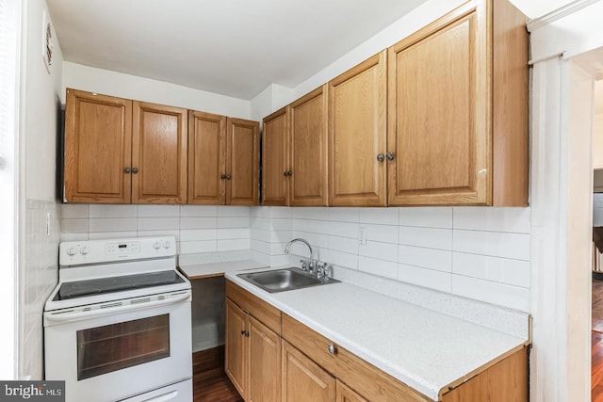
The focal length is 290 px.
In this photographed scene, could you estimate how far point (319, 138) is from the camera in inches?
67.6

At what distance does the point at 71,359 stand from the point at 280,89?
2291mm

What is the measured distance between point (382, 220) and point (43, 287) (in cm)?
186

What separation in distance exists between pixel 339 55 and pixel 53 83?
177 centimetres

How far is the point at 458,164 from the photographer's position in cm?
105

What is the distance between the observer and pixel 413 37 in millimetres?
1209

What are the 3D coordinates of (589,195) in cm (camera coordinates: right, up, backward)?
(115, 2, -117)

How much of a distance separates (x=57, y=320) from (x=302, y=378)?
1297 mm

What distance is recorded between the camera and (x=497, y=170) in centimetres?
99

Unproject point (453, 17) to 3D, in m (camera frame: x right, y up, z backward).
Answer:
(0.55, 0.67, -1.07)

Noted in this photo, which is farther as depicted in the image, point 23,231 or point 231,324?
point 231,324

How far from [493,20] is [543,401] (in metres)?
1.39

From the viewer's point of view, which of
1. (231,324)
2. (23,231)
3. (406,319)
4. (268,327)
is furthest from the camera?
(231,324)

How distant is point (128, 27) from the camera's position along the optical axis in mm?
1703

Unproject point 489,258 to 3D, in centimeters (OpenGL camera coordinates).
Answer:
(80, -25, -125)

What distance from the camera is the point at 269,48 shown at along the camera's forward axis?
6.35 feet

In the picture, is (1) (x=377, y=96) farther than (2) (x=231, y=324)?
No

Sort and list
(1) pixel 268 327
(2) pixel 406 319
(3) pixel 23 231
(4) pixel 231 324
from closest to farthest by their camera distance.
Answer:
(3) pixel 23 231 → (2) pixel 406 319 → (1) pixel 268 327 → (4) pixel 231 324

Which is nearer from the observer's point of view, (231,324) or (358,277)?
(358,277)

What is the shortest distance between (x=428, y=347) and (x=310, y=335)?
507 mm

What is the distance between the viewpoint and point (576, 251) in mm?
1109

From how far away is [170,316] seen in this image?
1885 mm

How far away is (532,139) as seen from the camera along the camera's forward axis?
3.72 feet
